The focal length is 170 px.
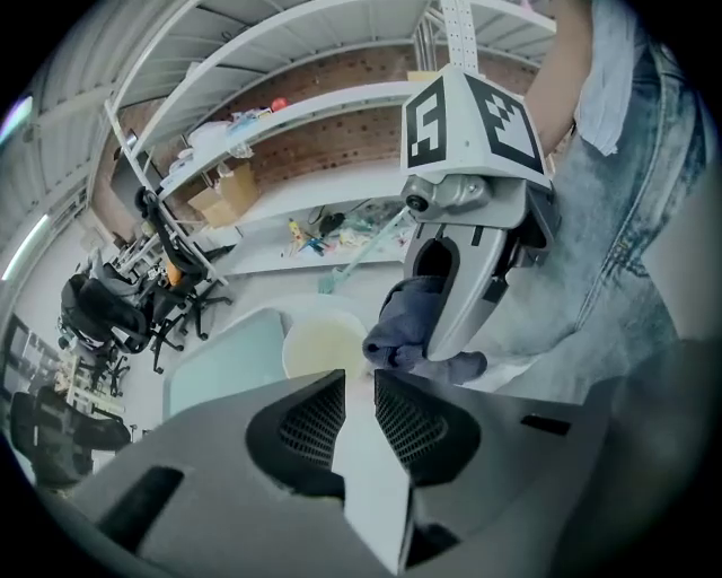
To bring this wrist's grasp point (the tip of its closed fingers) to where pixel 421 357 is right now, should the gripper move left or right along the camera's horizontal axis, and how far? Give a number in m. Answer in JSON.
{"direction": "right", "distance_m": 0.040}

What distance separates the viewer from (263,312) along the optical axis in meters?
0.28

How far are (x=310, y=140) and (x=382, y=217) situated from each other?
808mm

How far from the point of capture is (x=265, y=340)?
0.25m

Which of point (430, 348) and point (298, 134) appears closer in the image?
point (430, 348)

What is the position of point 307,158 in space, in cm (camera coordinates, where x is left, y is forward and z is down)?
(41.6, 111.3, -100.7)

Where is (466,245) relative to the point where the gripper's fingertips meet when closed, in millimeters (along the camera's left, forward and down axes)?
(-69, 0, -84)

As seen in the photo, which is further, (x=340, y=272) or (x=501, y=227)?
(x=340, y=272)

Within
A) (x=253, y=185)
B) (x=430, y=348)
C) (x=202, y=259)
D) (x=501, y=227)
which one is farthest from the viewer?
(x=202, y=259)

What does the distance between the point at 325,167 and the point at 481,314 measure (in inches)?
58.30

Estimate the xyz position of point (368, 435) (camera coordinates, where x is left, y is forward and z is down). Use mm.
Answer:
(-9, 155, 166)

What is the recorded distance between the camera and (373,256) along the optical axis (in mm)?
1097

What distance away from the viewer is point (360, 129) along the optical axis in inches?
37.04

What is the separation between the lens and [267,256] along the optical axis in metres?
1.30

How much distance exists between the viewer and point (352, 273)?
1222mm

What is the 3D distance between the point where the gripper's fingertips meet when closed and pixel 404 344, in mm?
31

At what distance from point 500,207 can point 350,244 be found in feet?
3.66

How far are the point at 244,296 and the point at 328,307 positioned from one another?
137.7 cm

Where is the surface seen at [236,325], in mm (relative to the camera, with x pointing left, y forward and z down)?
(225, 265, 70)

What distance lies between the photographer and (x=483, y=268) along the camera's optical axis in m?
0.10

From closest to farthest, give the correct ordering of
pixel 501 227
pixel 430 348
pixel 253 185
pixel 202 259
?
pixel 501 227 < pixel 430 348 < pixel 253 185 < pixel 202 259

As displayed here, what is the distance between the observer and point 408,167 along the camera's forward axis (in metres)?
0.12

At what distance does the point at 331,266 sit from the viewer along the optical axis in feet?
4.27

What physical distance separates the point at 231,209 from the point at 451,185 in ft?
3.66

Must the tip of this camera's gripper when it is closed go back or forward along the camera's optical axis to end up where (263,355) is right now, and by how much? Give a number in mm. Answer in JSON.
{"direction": "forward", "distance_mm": 125}

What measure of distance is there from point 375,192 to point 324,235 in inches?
24.69

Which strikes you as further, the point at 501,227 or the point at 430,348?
the point at 430,348
